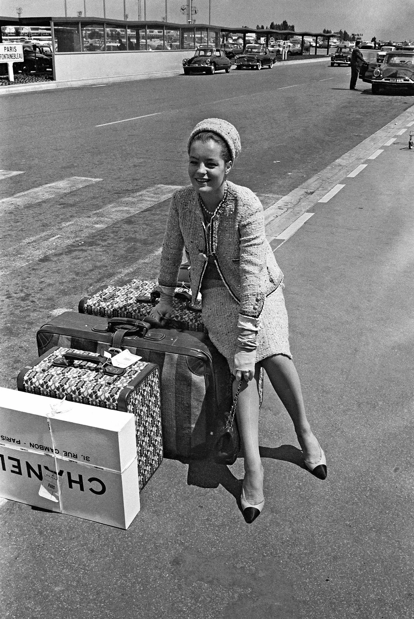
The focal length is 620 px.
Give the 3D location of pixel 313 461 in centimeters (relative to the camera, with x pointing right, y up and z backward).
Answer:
(54, -78, -315)

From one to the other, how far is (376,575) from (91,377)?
149 cm

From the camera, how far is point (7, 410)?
108 inches

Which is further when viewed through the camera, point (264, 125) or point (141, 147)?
point (264, 125)

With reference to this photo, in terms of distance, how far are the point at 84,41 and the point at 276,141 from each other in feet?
85.6

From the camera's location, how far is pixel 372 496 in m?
2.98

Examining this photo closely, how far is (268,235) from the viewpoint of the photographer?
7.16 metres

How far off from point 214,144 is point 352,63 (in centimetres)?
2727

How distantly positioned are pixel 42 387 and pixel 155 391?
528 millimetres

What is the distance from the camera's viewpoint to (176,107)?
773 inches

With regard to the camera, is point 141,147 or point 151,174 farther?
point 141,147

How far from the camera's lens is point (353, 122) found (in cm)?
1686

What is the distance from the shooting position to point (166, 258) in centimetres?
324

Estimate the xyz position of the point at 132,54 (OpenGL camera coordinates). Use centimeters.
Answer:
(-475, 1615, -3909)

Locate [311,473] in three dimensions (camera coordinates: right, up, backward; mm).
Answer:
(535, -838, -3156)

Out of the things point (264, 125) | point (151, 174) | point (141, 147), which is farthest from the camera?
point (264, 125)

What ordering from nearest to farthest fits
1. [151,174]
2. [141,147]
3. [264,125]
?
1. [151,174]
2. [141,147]
3. [264,125]

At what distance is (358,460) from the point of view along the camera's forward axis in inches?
128

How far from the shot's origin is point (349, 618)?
92.0 inches

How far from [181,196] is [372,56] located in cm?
4367

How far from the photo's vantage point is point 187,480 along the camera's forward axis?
10.2 ft

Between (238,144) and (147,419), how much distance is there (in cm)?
137

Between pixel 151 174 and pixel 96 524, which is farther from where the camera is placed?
pixel 151 174
